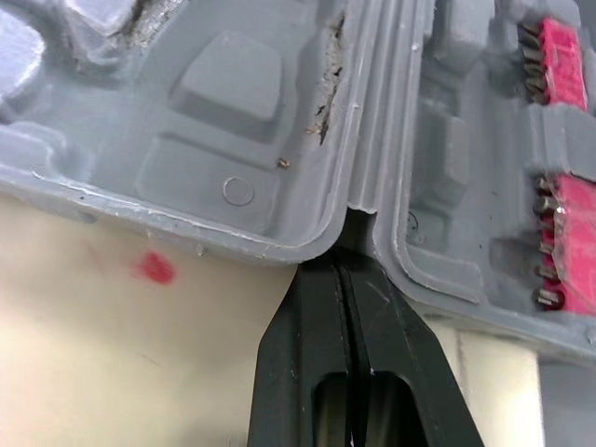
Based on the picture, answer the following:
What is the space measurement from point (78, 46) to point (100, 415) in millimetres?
83

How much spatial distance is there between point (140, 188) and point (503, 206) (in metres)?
0.11

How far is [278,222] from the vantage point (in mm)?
92

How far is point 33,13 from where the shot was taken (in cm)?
7.8

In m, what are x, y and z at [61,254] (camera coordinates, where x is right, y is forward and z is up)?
(-0.054, 0.081, -0.006)

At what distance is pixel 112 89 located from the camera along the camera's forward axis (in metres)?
0.09

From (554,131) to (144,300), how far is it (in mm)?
135

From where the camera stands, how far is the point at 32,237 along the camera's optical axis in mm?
79

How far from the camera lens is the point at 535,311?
110 mm

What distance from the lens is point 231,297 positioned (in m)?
0.09

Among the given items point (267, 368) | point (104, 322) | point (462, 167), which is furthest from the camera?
point (462, 167)

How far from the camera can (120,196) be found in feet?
0.23

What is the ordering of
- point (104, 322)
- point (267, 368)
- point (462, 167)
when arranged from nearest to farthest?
point (267, 368) → point (104, 322) → point (462, 167)

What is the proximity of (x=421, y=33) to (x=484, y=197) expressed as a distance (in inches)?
2.15

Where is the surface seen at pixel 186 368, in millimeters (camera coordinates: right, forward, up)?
(-26, 82, -32)

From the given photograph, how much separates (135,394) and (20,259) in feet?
0.13

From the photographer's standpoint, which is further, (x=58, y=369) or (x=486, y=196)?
(x=486, y=196)

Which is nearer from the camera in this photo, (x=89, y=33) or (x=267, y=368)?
(x=267, y=368)

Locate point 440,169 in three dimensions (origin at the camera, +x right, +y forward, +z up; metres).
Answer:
(0.042, 0.111, 0.017)

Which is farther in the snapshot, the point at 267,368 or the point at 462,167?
the point at 462,167

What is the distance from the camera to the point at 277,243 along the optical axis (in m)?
0.08

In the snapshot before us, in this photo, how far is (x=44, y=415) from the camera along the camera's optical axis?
0.07 metres
